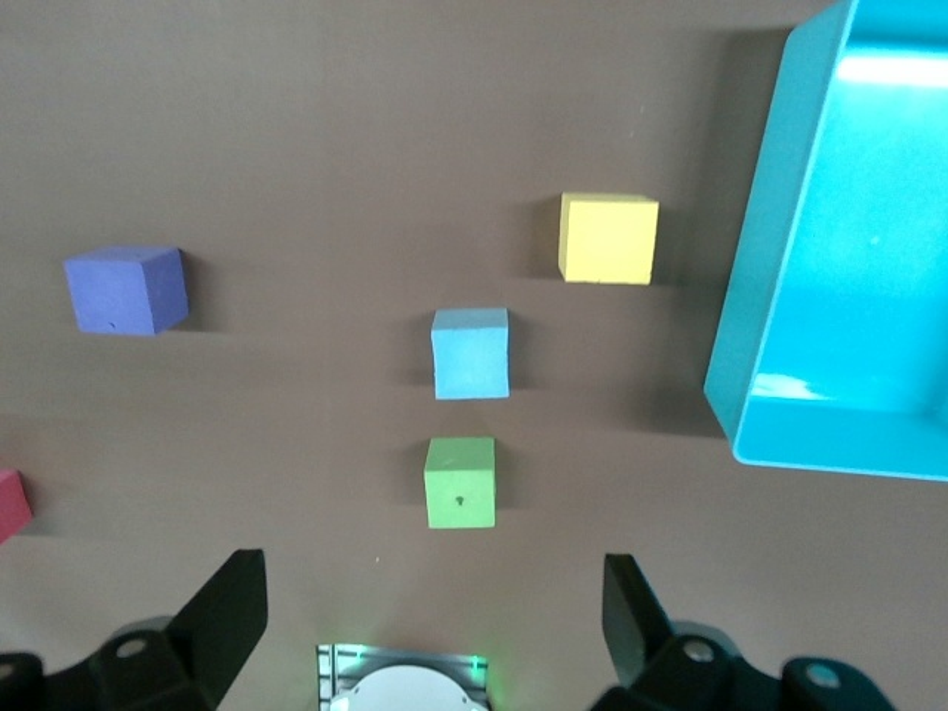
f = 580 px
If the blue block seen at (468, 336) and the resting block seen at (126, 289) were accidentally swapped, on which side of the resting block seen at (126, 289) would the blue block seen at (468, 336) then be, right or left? left
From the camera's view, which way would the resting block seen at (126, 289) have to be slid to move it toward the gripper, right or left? right
